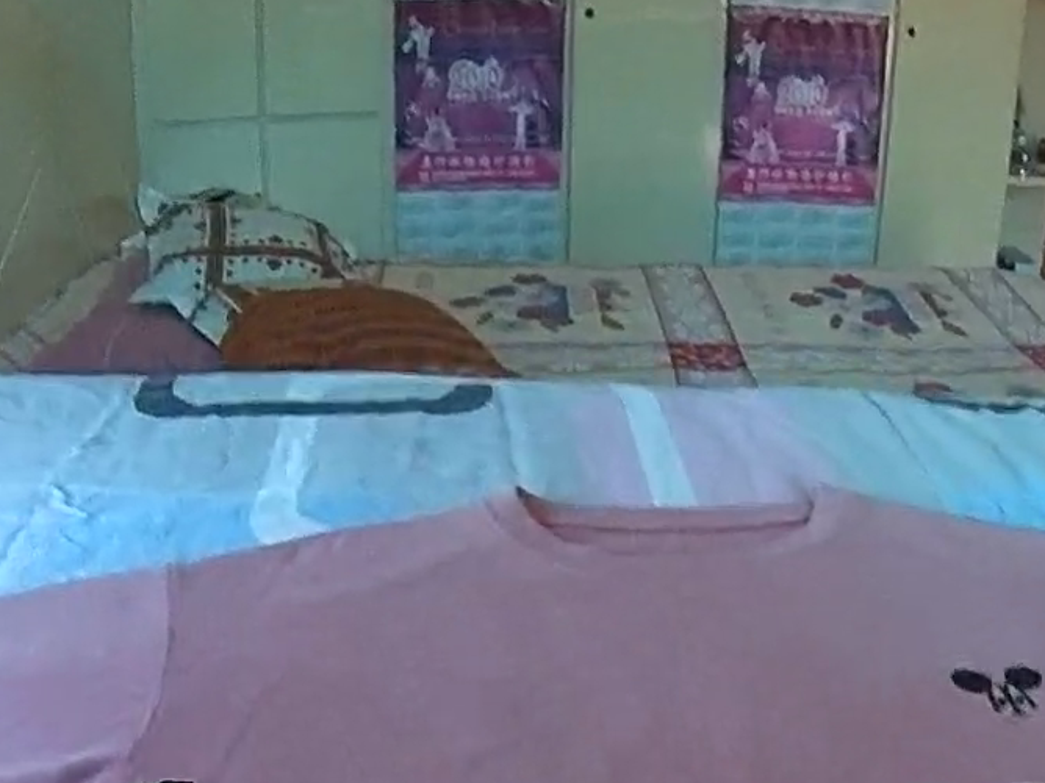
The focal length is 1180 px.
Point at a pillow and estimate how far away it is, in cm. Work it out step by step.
Position in the image: (355, 324)
Edge pixels: (232, 325), (473, 333)
Span in pixels = sqrt((473 - 232)^2 + (333 - 325)^2) = 241 px
Actual span: about 33.3 cm
Depth = focal length * actual span / span in pixels = 1180 * 33.3 / 241 = 163.0 cm
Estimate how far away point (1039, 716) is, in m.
0.485
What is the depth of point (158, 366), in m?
1.476
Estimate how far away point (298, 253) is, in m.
1.771
